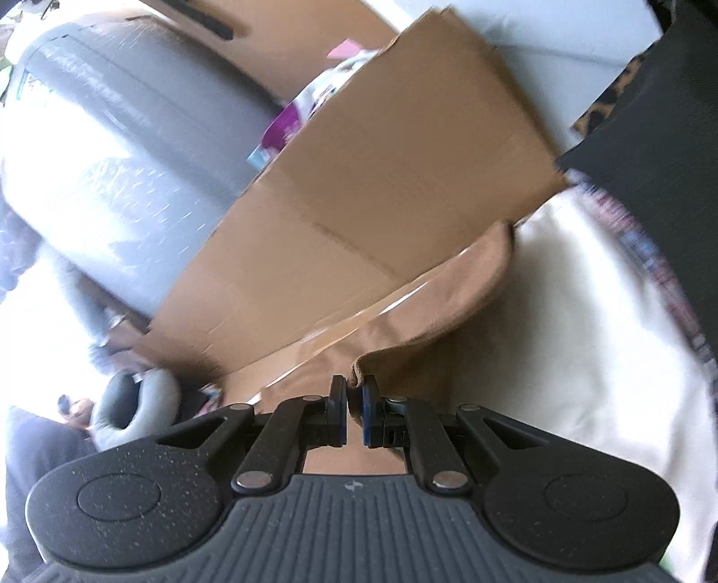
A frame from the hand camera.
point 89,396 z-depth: 27 in.
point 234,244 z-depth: 16 in.
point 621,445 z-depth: 5 in.
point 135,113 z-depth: 14 in.
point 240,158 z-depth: 18 in.
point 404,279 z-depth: 15 in.
